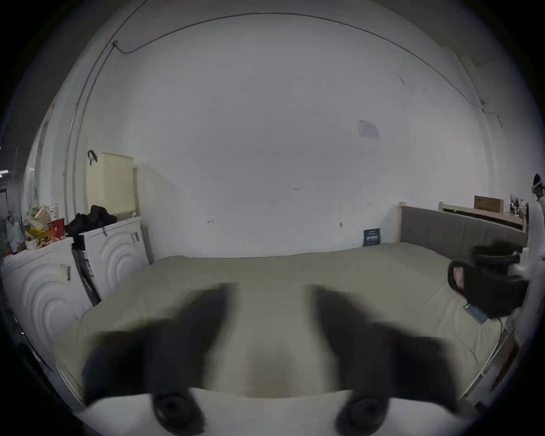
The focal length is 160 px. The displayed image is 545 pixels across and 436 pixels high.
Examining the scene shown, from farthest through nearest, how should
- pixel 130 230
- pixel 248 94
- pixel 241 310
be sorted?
pixel 248 94 > pixel 130 230 > pixel 241 310

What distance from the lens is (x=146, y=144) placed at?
3.308 ft

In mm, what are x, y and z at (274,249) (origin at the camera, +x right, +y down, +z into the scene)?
(12, 231, 1175)

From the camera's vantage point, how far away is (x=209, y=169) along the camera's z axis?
3.522ft

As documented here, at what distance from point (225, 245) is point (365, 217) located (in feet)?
3.684

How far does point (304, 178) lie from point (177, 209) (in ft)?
3.236

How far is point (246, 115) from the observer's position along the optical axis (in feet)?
3.349

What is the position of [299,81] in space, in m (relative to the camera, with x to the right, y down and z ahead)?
(0.218, -1.109, 0.980)

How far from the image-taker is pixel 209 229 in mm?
1140

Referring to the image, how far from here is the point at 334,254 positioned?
106.5 centimetres

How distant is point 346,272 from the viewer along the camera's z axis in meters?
0.786

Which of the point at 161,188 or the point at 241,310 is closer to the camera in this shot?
the point at 241,310

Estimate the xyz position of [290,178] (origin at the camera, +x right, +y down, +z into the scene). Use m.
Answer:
(0.124, -0.286, 1.105)

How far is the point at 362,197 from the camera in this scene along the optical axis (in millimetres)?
1139

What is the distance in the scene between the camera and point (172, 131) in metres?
1.007

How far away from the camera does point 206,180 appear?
1.086m

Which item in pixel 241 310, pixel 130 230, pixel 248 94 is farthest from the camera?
pixel 248 94

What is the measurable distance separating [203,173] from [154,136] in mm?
623

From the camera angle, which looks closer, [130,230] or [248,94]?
[130,230]

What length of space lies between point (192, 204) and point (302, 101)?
3.779 ft

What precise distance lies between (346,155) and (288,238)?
30.48 inches

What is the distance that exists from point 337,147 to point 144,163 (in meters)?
1.580
